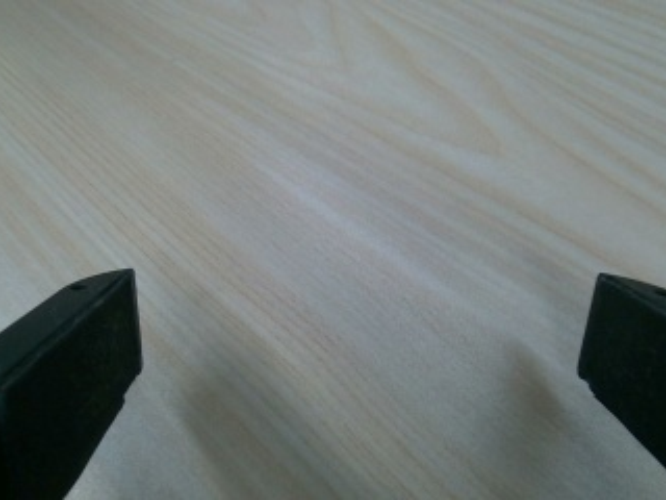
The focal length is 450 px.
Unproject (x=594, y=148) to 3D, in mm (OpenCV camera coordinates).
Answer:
(78, -30, 138)

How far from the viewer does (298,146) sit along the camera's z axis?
138 millimetres

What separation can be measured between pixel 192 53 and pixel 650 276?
15.6 centimetres

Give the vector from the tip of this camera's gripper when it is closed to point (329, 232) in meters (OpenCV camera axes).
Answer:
(-0.005, -0.011, 0.013)

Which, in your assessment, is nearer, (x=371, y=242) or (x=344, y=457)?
(x=344, y=457)

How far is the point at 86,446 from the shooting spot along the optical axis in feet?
0.223

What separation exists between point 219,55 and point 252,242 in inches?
2.95

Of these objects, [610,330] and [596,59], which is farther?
[596,59]

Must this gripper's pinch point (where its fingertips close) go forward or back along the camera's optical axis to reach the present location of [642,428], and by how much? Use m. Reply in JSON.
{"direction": "back", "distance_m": 0.038}

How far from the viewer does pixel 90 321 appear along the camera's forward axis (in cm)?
6.9

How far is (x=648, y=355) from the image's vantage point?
7.3 centimetres

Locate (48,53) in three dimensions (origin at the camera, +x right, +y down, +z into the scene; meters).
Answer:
(-0.101, -0.070, 0.156)

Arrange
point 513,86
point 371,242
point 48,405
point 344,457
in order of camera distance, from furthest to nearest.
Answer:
point 513,86, point 371,242, point 344,457, point 48,405

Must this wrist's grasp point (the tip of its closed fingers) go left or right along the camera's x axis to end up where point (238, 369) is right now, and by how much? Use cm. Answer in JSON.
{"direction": "left", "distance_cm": 2.7}

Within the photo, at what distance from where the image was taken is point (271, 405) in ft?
0.345

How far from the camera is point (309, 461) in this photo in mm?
100

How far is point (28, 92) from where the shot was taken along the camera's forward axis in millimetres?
148

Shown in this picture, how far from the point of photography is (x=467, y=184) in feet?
0.435

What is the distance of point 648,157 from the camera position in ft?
0.448

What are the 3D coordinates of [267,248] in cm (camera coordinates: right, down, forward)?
(-1.8, 0.0, 12.3)

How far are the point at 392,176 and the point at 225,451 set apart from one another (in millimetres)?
85

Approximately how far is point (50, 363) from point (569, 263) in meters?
0.119

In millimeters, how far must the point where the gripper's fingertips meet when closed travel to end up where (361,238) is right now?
16

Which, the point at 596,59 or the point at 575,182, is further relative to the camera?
the point at 596,59

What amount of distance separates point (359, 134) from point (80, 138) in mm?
88

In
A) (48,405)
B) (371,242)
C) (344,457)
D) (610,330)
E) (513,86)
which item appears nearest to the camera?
(48,405)
